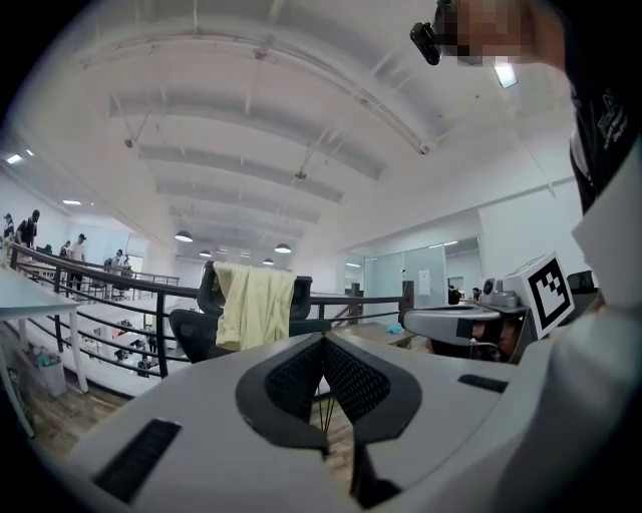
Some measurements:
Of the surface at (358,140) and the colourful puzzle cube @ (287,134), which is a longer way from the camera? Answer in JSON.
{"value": null}
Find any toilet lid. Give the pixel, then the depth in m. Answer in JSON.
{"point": null, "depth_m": null}
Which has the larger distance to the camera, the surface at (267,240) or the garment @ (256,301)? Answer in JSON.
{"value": "surface at (267,240)"}
